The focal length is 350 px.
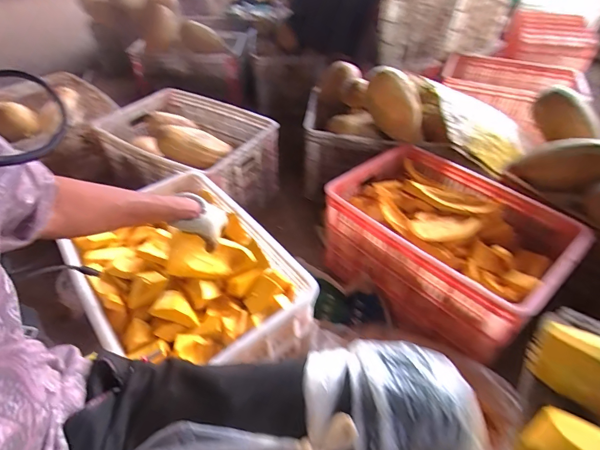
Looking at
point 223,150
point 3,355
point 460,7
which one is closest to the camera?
point 3,355

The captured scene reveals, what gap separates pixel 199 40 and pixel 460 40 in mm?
1198

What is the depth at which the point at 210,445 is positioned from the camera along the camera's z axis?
31.2 centimetres

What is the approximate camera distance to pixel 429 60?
142.7 cm

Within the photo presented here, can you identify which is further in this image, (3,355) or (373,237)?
(373,237)

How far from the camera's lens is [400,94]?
93.5 centimetres

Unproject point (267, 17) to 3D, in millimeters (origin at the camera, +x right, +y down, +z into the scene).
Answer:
(-171, -1071, 1815)

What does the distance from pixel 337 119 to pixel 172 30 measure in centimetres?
114.4

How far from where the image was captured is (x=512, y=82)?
1.428 meters

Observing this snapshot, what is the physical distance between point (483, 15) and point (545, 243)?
3.268 ft

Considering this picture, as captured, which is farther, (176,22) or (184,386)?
(176,22)

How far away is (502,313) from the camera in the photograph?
25.66 inches

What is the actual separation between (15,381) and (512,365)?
0.799 m

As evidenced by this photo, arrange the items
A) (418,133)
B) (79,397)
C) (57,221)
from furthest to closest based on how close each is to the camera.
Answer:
1. (418,133)
2. (57,221)
3. (79,397)

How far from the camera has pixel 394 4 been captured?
1.306m

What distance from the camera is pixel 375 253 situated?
87.3 centimetres

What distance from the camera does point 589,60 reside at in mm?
1408

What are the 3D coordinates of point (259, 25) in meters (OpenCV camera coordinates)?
(-0.224, -1.080, 1.905)

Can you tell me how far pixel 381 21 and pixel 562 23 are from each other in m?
0.664

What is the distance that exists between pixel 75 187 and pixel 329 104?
3.185 ft

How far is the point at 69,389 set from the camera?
0.344 metres

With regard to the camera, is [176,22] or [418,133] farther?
[176,22]

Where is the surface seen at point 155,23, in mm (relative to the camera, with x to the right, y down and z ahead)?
(-728, -1010, 1755)
